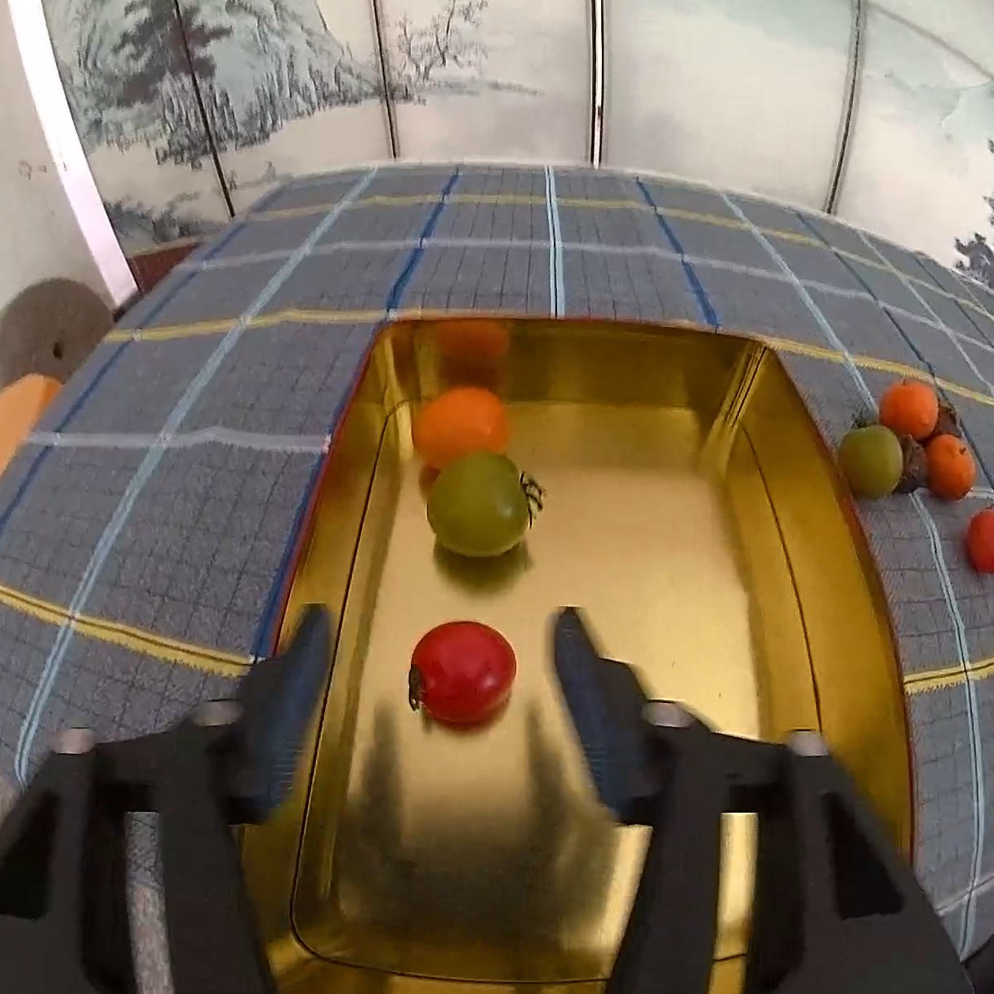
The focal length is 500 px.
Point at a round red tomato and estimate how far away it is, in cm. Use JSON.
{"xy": [461, 664], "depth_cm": 13.3}
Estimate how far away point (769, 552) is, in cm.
17.2
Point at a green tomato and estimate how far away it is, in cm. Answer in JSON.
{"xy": [479, 501], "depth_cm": 16.4}
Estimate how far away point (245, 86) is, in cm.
85.7
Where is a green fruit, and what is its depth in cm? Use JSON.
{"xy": [870, 457], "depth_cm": 16.5}
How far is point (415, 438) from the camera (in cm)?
20.1
